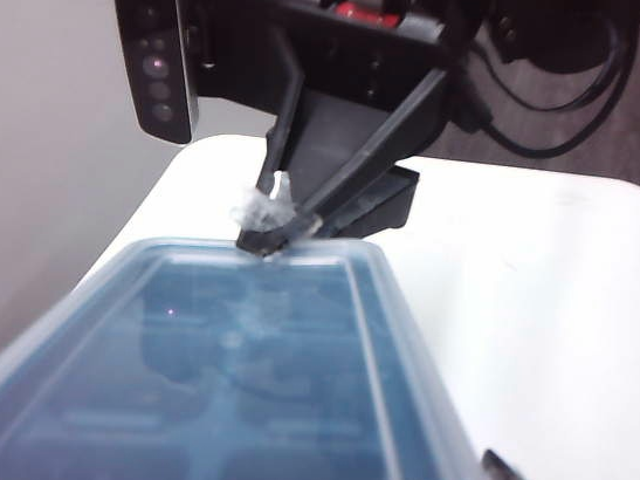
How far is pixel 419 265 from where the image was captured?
16.21 inches

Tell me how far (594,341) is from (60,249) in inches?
29.10

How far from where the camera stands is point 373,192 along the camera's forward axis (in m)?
0.189

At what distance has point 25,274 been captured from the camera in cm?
75.8

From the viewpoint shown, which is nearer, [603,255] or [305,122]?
[305,122]

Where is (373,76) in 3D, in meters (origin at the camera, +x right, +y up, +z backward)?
(0.018, 0.054, -0.177)

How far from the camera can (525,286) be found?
0.381m

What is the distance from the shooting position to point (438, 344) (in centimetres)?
35.3

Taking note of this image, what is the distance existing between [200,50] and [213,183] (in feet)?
1.064

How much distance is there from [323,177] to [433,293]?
0.244m

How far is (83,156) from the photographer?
2.670ft

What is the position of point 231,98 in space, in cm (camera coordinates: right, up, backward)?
(-3.8, 5.9, -22.6)

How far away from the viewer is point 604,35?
0.761ft

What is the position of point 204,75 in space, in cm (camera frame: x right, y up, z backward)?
(-4.8, 6.8, -22.1)

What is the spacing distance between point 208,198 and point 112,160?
0.434 metres

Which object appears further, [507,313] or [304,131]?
[507,313]

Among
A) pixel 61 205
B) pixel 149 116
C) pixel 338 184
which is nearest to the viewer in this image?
pixel 338 184

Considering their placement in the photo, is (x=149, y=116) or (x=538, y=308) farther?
(x=538, y=308)

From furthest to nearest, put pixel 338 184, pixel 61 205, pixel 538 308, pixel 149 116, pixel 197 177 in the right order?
pixel 61 205, pixel 197 177, pixel 538 308, pixel 149 116, pixel 338 184

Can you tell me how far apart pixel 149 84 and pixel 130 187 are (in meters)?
0.751

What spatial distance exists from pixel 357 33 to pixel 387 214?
67mm

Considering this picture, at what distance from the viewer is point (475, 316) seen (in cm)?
36.7

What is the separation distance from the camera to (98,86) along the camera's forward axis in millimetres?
813
